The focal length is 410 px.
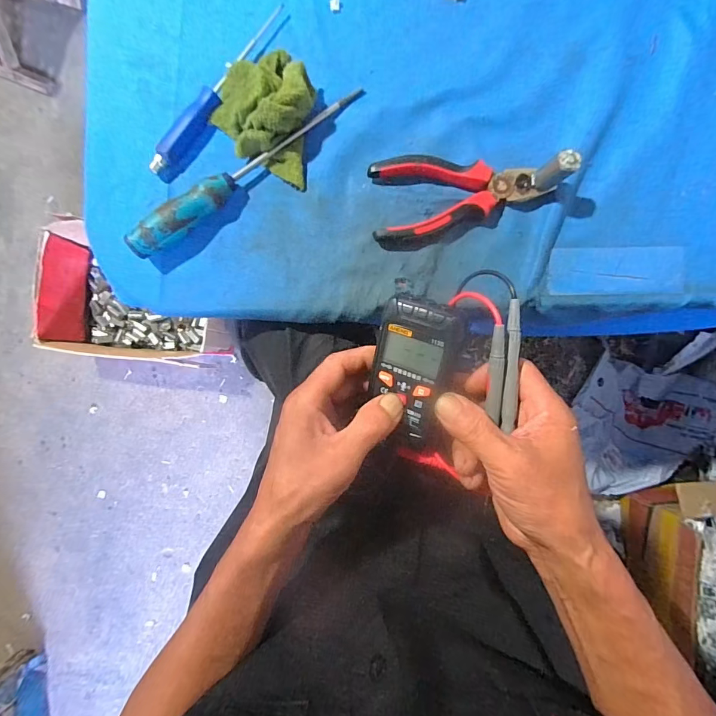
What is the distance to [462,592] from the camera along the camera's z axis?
340mm

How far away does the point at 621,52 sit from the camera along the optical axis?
0.36 meters

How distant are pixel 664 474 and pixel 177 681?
3.242 feet

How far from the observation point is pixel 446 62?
14.70 inches

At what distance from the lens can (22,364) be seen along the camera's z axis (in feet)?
3.35

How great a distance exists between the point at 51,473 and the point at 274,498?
1.07 meters

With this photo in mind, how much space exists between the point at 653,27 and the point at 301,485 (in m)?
0.48

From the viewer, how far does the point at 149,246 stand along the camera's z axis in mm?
355

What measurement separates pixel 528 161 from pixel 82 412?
3.673 ft

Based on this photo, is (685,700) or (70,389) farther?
(70,389)

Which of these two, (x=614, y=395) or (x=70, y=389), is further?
(x=70, y=389)

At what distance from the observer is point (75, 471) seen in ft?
3.40

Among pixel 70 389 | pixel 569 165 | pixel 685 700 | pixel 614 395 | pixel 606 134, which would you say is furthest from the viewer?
pixel 70 389

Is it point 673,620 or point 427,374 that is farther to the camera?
point 673,620

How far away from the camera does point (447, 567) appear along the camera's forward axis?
35.2cm

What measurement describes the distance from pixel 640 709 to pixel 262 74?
539 mm

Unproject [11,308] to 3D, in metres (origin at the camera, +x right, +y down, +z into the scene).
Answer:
(-0.908, -0.130, 1.046)

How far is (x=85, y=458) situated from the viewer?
1.04 meters

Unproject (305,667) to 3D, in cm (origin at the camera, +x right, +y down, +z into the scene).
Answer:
(-3.9, 22.7, 29.7)

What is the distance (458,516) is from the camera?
1.214ft

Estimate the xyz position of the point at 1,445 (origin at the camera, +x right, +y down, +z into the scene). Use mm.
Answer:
(-925, 227, 1033)

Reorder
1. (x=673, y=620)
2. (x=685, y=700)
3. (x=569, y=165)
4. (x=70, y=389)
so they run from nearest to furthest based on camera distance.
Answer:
(x=685, y=700) < (x=569, y=165) < (x=673, y=620) < (x=70, y=389)

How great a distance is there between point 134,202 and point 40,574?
1.12 metres
